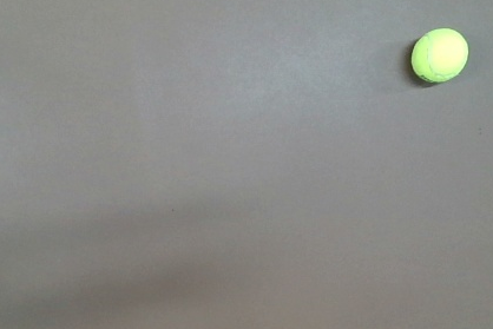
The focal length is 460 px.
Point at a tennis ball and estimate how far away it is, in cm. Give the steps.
Position in the image: (441, 50)
Endpoints: (412, 55), (467, 55)
Apparent span = 467 - 412 = 55 px
Physical span: about 6.5 cm
Depth = focal length * physical span / apparent span = 460 * 6.5 / 55 = 54.4 cm
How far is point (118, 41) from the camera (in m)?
0.615
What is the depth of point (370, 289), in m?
0.680
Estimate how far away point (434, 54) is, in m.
0.564
